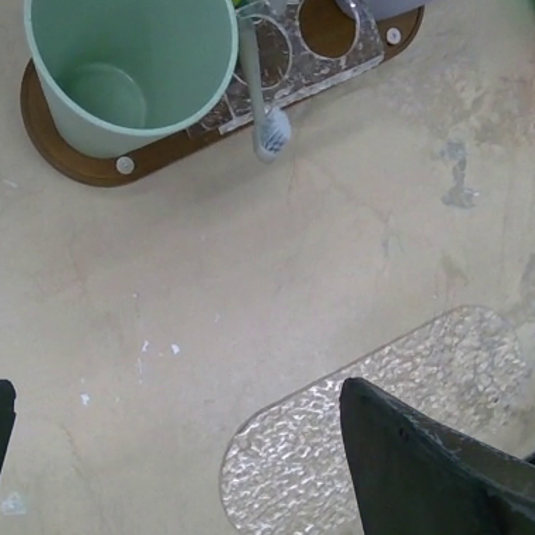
Operator: From the camera, how far is the green cup at pixel (119, 55)? Answer in inches. Tell me briefly.
Robot: Estimated at 12.8 in.
Operator: Is the rack at pixel (301, 41) within a radius of 20 in around the gripper fingertips? (yes/no)
Robot: yes
Operator: Figure out whether the green cup at pixel (119, 55) lies left or right of the hand. Tell me briefly.
Robot: My answer: left.
